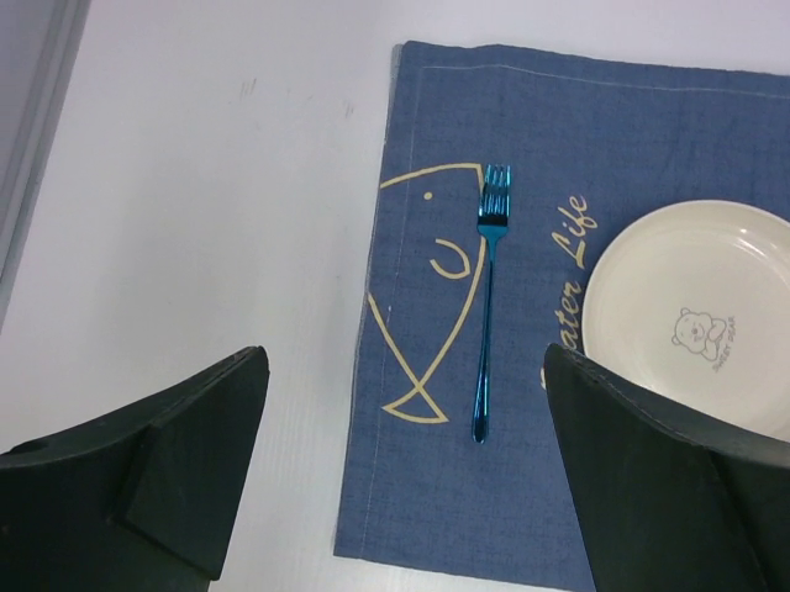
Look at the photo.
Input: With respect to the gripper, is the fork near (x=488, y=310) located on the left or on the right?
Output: right
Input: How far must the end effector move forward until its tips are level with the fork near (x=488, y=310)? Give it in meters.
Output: 0.153m
